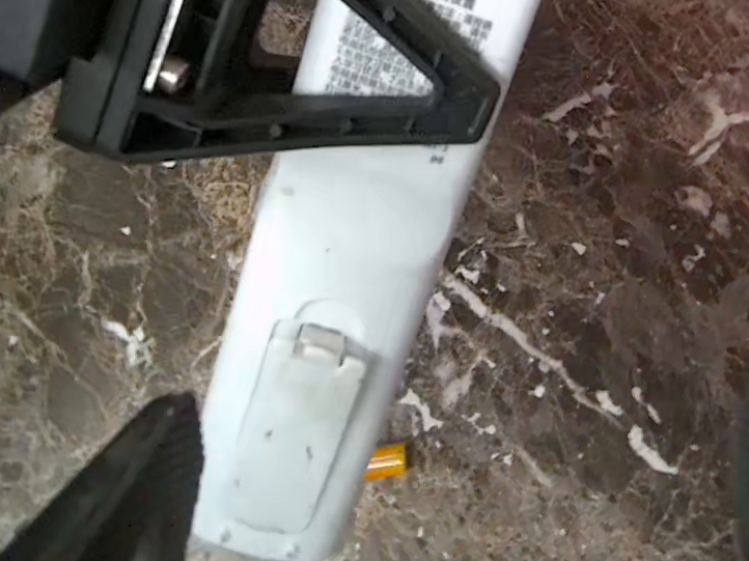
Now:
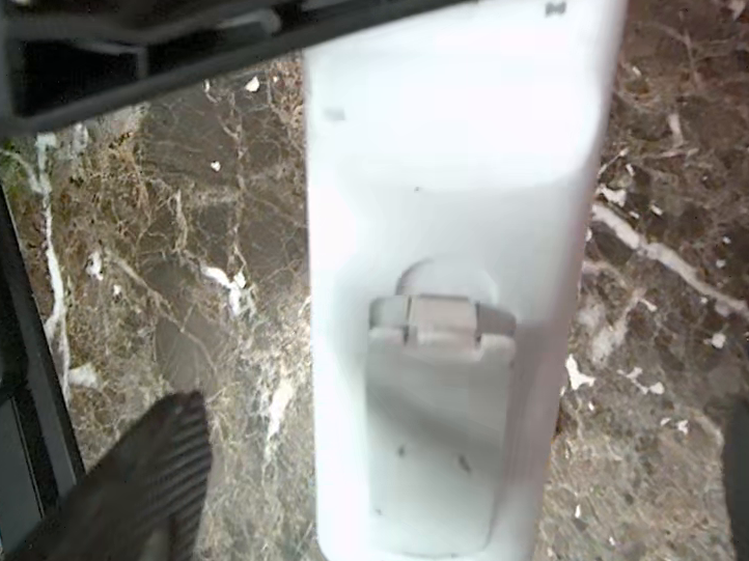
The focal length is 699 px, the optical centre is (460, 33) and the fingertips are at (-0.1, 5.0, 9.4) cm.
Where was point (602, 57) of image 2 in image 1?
[459, 191]
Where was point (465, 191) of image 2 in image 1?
[357, 256]
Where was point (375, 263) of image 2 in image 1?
[285, 294]
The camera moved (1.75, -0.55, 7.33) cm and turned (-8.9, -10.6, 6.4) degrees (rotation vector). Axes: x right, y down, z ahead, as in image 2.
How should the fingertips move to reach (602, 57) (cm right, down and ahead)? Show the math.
Same point in image 1: (459, 191)
Lens distortion: small, but non-square pixels can throw off triangulation
Estimated depth: about 10.3 cm
Right of the camera = (x - centre x) * depth / focal length = (602 - 460) * 10.3 / 699 = 2.1 cm
Down from the camera = (y - centre y) * depth / focal length = (57 - 33) * 10.3 / 699 = 0.4 cm
From the fingertips = (right, down, depth) - fingertips = (2.1, 0.4, 10.3) - (-0.1, 5.0, 9.4) = (2.2, -4.6, 0.9) cm
If I closed now, would that point be between the fingertips? no
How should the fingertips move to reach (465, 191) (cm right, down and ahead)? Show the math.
Same point in image 1: (357, 256)
Lens distortion: small, but non-square pixels can throw off triangulation
Estimated depth: about 11.0 cm
Right of the camera: about 0.1 cm
Down from the camera: about 2.3 cm
From the fingertips = (right, down, depth) - fingertips = (0.1, 2.3, 11.0) - (-0.1, 5.0, 9.4) = (0.2, -2.7, 1.6) cm
If I closed now, would that point be between the fingertips? no
